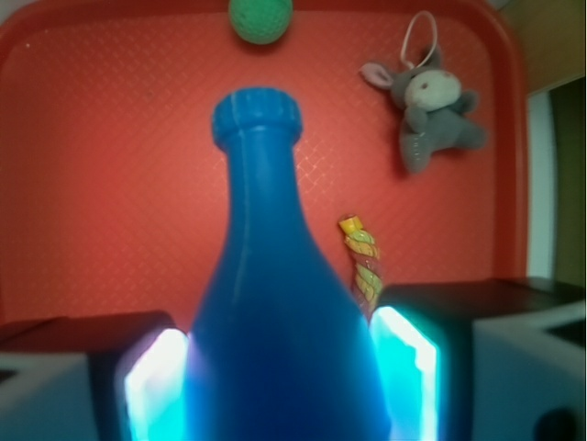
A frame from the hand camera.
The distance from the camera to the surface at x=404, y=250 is 22.0 cm.
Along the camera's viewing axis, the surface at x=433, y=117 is 18.5 cm out.
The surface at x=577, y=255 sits 21.2 cm from the camera.
